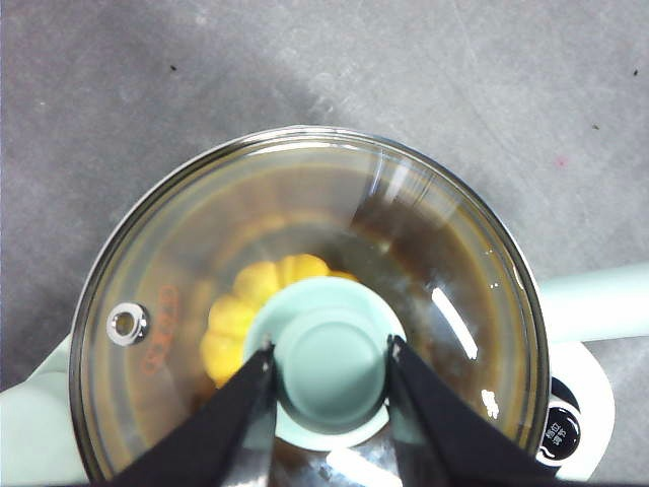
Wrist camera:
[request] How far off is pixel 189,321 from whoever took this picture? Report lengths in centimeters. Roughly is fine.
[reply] 16 cm
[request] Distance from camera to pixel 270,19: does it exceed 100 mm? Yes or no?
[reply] yes
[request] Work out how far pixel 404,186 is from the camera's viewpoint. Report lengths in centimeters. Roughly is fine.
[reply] 17 cm
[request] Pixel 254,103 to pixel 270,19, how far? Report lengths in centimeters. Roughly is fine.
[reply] 6 cm
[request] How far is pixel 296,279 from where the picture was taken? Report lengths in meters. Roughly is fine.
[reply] 0.16 m
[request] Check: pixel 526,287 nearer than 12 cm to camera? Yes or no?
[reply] no
